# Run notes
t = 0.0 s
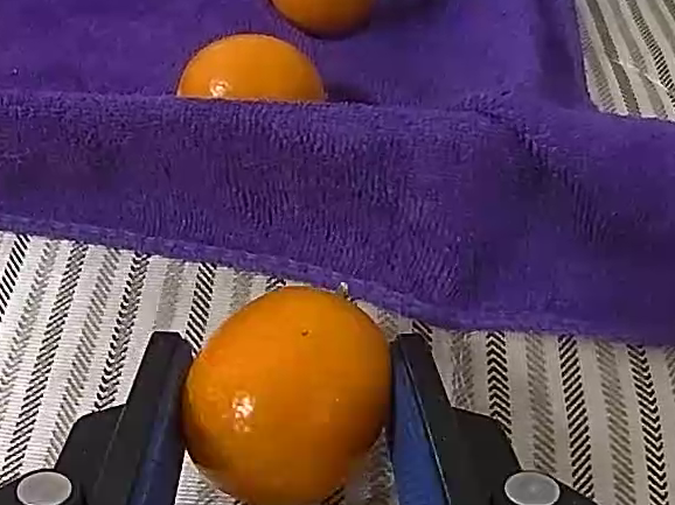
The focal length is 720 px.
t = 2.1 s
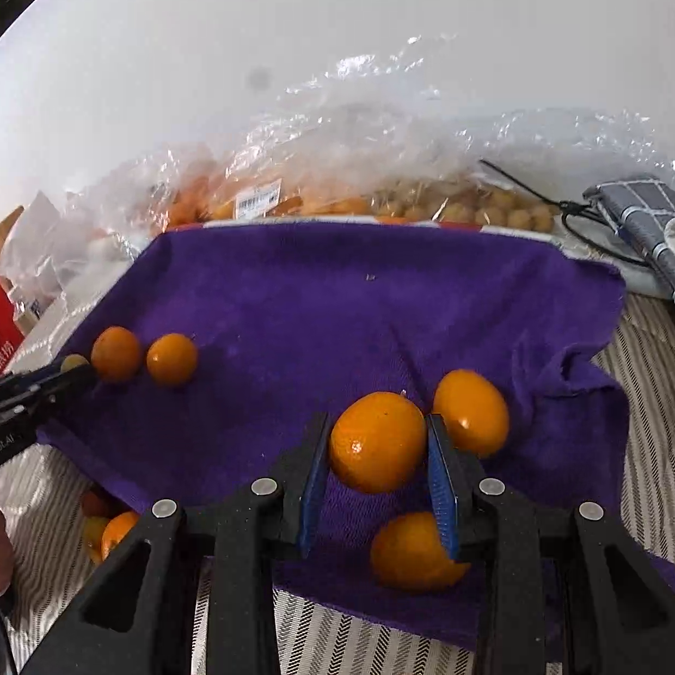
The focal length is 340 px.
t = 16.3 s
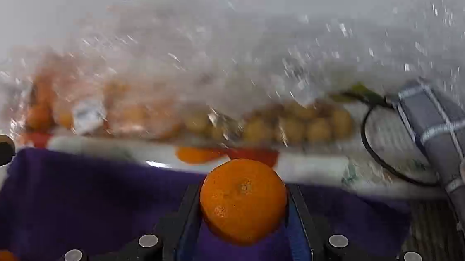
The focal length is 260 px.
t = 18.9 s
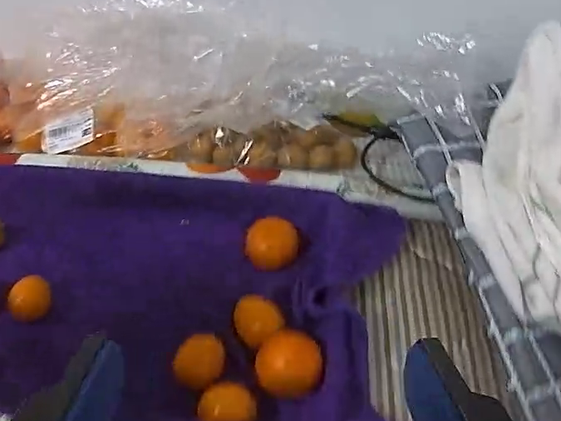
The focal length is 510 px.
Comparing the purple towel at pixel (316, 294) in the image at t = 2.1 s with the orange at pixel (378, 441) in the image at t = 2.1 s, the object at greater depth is the purple towel.
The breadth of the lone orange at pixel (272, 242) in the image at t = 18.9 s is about 0.042 m.
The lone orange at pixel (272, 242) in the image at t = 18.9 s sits 0.377 m from the camera.
